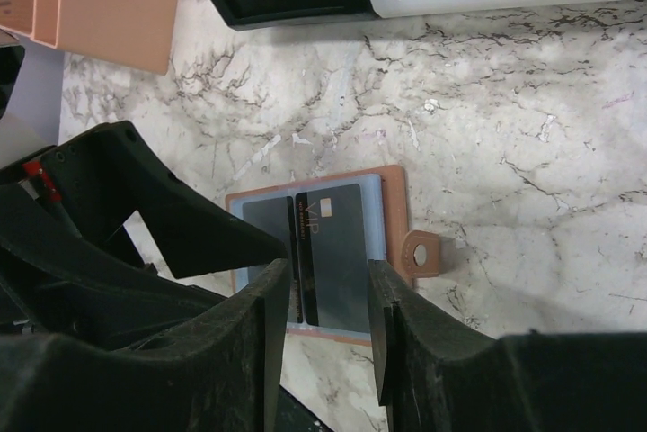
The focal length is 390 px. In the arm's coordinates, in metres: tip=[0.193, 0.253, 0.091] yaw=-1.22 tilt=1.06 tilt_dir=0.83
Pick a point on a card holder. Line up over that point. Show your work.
Card holder: pixel (394, 212)
Spot straight below the gripper: (406, 255)
Gap right in the image ≈ -0.016 m
Gap up in the image ≈ 0.022 m
Image right, in the arm's axes = (cos(yaw), sin(yaw)) = (cos(-1.22), sin(-1.22)) = (0.344, -0.939)
Image up, in the arm's axes = (-sin(yaw), cos(yaw)) = (0.939, 0.344)
Move = gap right · image right + gap up · image up = -0.016 · (0.344, -0.939) + 0.022 · (0.939, 0.344) = (0.015, 0.023) m
New position = tip + move = (0.193, 0.253) + (0.015, 0.023) = (0.208, 0.276) m
Length of the move = √(0.015² + 0.023²) = 0.027 m
Lined up to begin with (within 0.02 m)? 0.027 ≥ 0.02, so no
